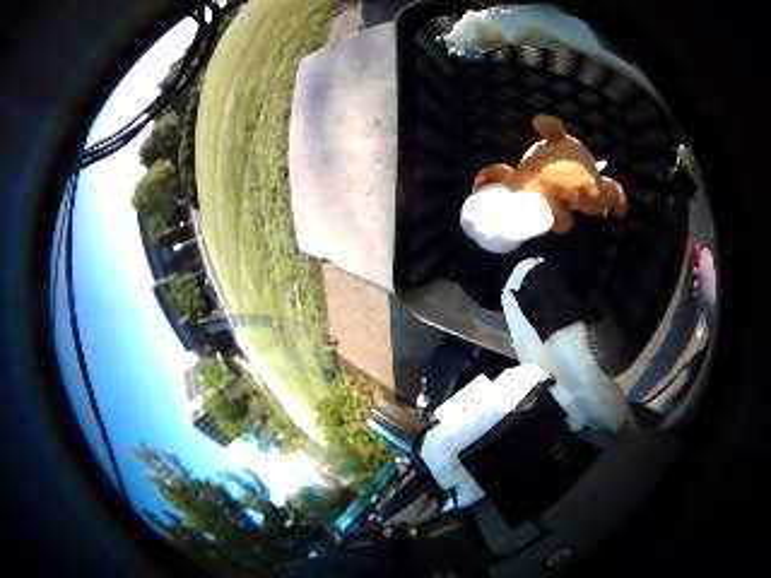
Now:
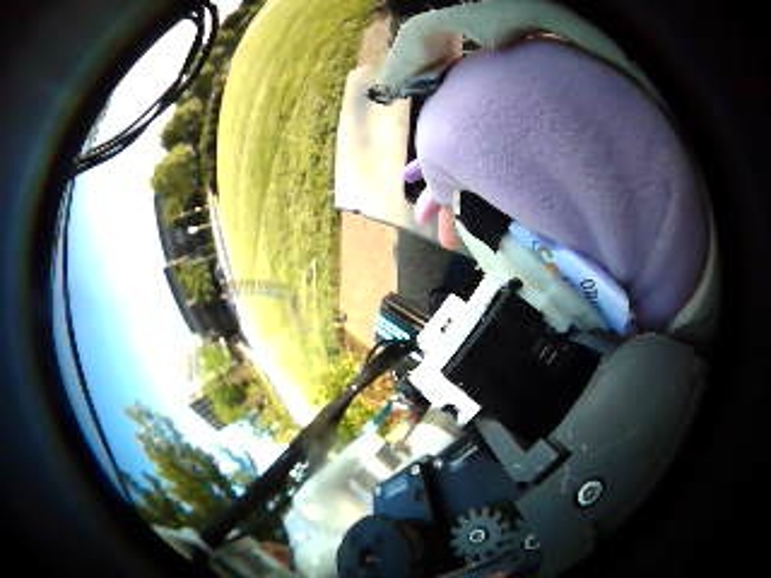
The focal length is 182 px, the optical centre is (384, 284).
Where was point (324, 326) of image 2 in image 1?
[315, 348]
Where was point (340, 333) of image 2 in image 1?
[333, 356]
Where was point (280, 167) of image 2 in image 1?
[251, 182]
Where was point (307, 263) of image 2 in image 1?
[289, 286]
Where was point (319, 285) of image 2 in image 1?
[304, 309]
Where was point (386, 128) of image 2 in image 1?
[354, 138]
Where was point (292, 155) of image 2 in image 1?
[261, 169]
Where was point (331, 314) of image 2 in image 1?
[321, 338]
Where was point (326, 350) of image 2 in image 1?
[321, 369]
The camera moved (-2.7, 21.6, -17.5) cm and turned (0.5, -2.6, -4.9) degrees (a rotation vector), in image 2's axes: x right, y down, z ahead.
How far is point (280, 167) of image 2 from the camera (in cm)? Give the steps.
In image 1: (251, 182)
Lens distortion: too large to triangulate
Estimated depth ≈ 192.6 cm
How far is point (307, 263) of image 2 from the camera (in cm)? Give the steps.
In image 1: (289, 286)
Lens distortion: small
Corrected for the turn = (289, 286) rotated by (-0.5, 2.6, 4.9) degrees = (299, 280)
Disparity in y = 280 - 263 = 17 px
Pixels from centre = 280 - 284 = -4 px
Depth = (focal length * move down - pixels from centre * move ahead) / disparity = (182 * 21.6 - (-4) * (-17.5)) / 17 = (3931.2 - 70) / 17 = 3861.2 / 17 = 227.1 cm
